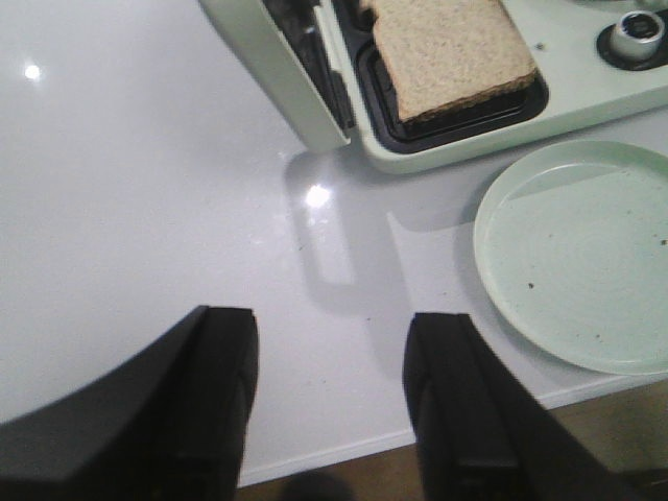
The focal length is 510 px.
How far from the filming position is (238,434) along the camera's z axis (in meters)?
0.09

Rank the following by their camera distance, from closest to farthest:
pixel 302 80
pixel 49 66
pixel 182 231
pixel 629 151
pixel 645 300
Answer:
pixel 302 80
pixel 645 300
pixel 629 151
pixel 182 231
pixel 49 66

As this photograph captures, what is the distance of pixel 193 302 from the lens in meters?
0.44

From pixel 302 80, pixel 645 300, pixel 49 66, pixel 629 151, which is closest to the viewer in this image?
pixel 302 80

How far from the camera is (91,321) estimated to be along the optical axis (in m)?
0.46

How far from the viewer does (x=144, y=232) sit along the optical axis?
48.3cm

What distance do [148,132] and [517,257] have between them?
0.38 metres

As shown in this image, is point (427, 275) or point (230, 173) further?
point (230, 173)

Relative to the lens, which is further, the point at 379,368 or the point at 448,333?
the point at 379,368

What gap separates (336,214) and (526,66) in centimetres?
19.2

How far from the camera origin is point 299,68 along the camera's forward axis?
28.6 centimetres

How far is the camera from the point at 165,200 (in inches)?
19.42

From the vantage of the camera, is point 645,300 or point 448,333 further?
point 645,300

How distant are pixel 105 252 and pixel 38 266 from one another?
0.224ft

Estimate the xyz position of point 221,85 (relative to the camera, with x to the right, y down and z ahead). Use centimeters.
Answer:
(-12.0, -15.0, 54.3)

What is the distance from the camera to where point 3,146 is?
0.56 metres

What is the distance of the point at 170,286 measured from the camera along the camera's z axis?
455 mm

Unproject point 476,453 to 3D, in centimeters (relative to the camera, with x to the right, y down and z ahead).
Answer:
(2.0, 3.2, 7.4)

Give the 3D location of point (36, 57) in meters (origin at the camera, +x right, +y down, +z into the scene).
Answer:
(-0.356, -0.202, 0.615)

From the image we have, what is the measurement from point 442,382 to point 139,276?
423 millimetres

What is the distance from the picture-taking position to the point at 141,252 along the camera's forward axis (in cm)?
47.4

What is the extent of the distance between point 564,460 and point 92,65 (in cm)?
64.4

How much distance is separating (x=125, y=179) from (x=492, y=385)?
491mm
